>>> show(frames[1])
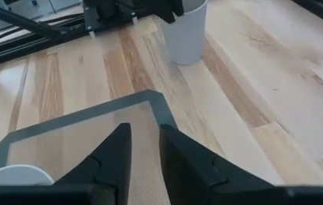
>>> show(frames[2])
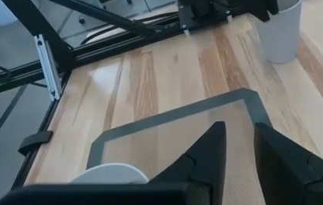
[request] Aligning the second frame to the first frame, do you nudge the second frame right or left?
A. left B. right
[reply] A
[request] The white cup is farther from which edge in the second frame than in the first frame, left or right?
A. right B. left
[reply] B
